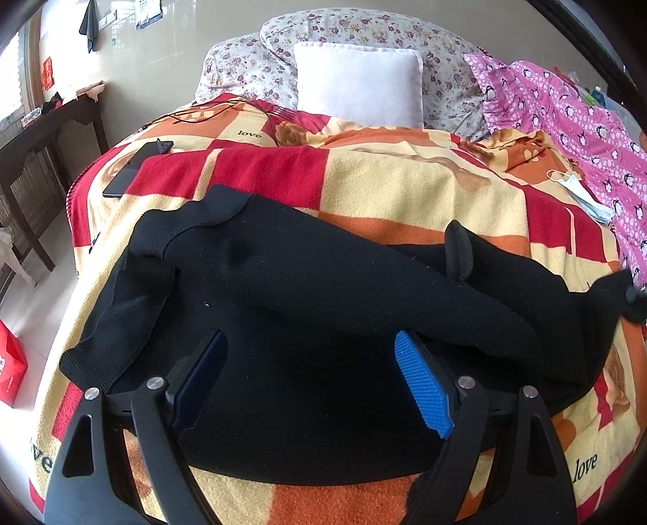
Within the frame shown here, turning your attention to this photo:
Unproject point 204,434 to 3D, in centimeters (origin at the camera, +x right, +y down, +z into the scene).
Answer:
(-5.5, 8.8, 9.8)

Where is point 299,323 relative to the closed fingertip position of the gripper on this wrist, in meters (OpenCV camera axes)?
(-0.006, -0.001, 0.010)

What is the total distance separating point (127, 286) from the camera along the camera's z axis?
14.9cm

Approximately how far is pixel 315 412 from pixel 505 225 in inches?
9.84

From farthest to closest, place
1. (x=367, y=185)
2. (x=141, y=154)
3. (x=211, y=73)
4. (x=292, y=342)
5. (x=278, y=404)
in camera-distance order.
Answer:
(x=211, y=73) > (x=141, y=154) > (x=367, y=185) > (x=292, y=342) > (x=278, y=404)

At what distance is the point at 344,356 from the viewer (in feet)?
0.423

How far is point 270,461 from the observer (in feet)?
0.305

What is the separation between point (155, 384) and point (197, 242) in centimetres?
9.5

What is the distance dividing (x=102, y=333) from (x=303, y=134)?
1.933 ft

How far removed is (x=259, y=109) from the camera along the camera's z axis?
577 mm

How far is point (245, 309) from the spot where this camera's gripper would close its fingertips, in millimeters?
45

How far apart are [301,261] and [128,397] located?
105 mm

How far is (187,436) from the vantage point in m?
0.096

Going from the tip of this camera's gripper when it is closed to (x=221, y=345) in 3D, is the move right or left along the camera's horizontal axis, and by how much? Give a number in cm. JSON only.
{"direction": "left", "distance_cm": 4.0}

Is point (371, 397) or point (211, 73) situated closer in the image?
point (371, 397)

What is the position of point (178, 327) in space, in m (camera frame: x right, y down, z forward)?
(-0.087, 0.042, 0.144)

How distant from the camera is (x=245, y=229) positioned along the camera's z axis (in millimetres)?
164

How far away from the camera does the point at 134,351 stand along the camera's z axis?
123 millimetres

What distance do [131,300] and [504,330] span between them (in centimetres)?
24.2

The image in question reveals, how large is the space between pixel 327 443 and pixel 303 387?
33mm

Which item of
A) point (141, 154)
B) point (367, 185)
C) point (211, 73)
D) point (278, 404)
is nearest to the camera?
point (278, 404)

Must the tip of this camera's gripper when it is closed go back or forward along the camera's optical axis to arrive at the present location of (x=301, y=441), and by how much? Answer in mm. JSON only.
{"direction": "back", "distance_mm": 30}

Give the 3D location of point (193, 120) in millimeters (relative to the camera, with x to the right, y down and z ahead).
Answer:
(-313, -387, 534)

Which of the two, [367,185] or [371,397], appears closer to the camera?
[371,397]

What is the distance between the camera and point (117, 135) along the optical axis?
1.090m

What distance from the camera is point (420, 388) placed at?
82mm
